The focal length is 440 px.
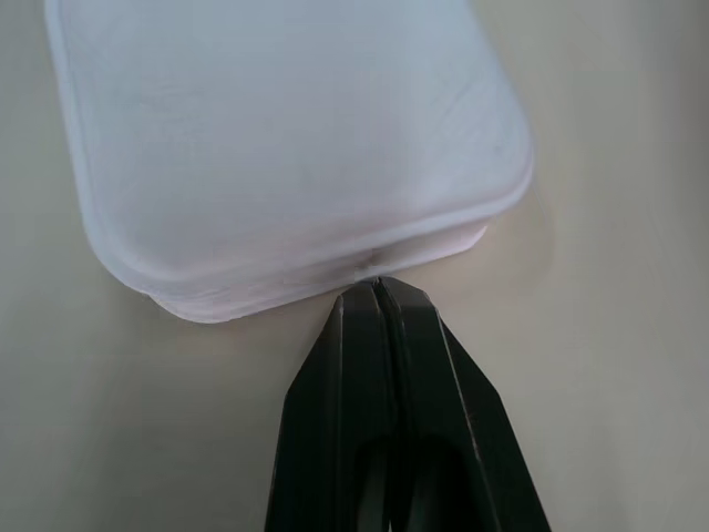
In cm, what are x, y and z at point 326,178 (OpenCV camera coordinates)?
(-0.4, -1.6, 8.0)

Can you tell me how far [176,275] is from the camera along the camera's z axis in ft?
0.245

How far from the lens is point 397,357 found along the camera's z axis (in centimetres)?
6.4

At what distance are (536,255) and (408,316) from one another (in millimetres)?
56

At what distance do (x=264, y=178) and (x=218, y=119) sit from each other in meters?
0.016

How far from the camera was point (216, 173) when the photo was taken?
0.078 m

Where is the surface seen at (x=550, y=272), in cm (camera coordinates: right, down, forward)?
(5.0, 0.2, 10.8)

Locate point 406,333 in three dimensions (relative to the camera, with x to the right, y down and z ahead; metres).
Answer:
(0.009, 0.010, 0.066)

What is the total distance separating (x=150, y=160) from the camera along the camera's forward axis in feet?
0.258

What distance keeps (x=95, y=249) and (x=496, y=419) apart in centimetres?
7.0

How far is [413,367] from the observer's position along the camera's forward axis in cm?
6.2

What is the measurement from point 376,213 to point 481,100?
0.035 metres

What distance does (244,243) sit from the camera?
0.256 feet

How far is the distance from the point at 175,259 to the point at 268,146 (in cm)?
2.6

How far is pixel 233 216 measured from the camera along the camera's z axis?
0.077m

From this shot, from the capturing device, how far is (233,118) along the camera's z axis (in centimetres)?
8.3

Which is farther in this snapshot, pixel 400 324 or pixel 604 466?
pixel 604 466

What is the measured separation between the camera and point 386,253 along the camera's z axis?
87mm

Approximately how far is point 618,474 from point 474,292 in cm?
4.9
